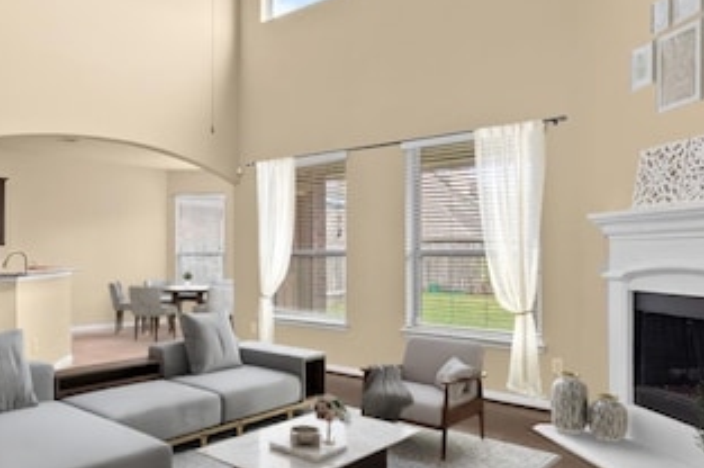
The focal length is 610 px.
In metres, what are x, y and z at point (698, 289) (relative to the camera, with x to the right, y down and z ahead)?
(2.05, 0.34, 4.19)

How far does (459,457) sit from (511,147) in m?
2.75

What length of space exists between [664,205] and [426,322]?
8.57 feet

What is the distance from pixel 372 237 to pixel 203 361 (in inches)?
101

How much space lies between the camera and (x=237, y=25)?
7.68 metres

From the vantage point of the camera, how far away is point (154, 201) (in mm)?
10863

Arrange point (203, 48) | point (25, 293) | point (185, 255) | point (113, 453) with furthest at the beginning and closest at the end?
point (185, 255), point (203, 48), point (25, 293), point (113, 453)

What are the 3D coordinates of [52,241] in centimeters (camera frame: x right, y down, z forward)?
(-492, 12, 927)

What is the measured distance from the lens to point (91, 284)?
9727mm

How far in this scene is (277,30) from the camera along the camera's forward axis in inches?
288

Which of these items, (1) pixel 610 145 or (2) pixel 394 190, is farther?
(2) pixel 394 190

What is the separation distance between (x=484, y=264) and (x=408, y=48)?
225 cm

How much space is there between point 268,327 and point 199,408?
3.37 m

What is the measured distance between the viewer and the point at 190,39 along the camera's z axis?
7.00 meters

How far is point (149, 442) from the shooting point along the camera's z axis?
2.99 metres

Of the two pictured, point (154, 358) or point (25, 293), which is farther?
point (25, 293)

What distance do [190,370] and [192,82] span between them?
12.6ft

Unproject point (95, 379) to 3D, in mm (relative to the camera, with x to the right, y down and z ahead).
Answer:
(-1819, 1028, 4022)

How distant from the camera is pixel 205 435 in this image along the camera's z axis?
399cm

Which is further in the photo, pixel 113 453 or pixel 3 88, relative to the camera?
pixel 3 88

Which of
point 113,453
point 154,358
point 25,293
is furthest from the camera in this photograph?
point 25,293

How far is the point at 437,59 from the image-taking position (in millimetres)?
6117

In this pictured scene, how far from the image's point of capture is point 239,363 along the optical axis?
4.88 metres
